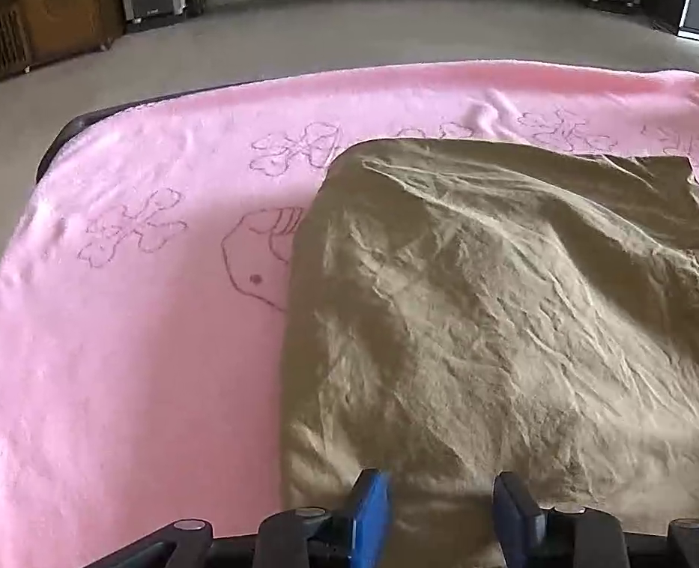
[request] Would you say the spot at <248, 407> sits under 6in away from the camera? Return a boolean.
[reply] False
[request] Determine whether the spot at <383, 178> is positioned at a distance of less than 20in from the camera. Return a boolean.
[reply] True
[request] Which object, the spot at <97, 343> or the spot at <640, 462>, has more distance to the camera? Answer in a sentence.
[reply] Of the spot at <97, 343> and the spot at <640, 462>, the one farther from the camera is the spot at <97, 343>.
[request] Could you figure out which of the spot at <249, 49> and the spot at <407, 535> is farther away? Answer in a sentence.
[reply] Out of the spot at <249, 49> and the spot at <407, 535>, the one further from the camera is the spot at <249, 49>.
[request] What's the camera's distance to the spot at <207, 133>? Answer in a sentence.
[reply] The camera sees the spot at <207, 133> at a depth of 15in.
[request] What is the direct line distance between the spot at <248, 407> and the spot at <383, 178>? Answer in a sentence.
[reply] The direct distance between the spot at <248, 407> and the spot at <383, 178> works out to 4in.
[request] If you stretched a string from the spot at <640, 462> straight to the spot at <249, 49>, how long would it be? Answer in a sentence.
[reply] As the crow flies, the spot at <640, 462> to the spot at <249, 49> is 68in.
